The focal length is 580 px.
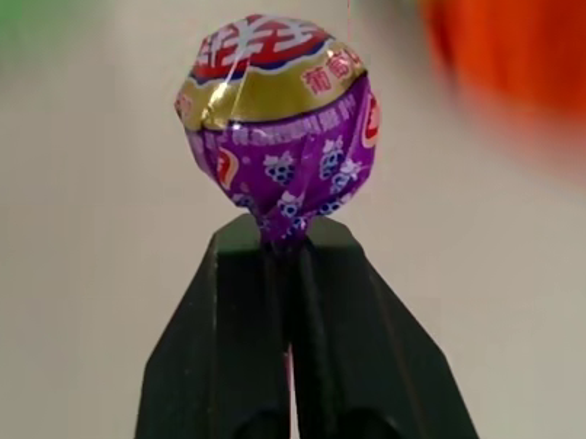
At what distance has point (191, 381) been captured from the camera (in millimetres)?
64

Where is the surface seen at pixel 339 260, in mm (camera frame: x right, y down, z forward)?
(6, 6, 81)

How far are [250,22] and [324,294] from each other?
4.4cm

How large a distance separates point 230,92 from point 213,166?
0.036ft

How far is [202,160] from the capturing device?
8.4 centimetres

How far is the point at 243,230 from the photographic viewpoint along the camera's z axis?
8.9 cm

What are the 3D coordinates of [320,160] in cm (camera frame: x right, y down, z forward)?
(0.4, -0.8, 8.0)

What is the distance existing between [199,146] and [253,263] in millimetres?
19

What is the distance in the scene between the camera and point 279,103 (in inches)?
3.07

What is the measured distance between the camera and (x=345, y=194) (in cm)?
8.5

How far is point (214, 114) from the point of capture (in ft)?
0.26

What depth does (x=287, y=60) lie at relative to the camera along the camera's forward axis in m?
0.08

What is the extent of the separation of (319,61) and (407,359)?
42 mm

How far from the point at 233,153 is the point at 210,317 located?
0.92 inches

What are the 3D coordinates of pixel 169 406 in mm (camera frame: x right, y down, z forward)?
(-14, 21, 63)

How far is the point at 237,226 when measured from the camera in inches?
3.59

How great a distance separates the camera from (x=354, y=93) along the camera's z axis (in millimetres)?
82

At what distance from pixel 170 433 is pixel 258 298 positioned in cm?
2.0
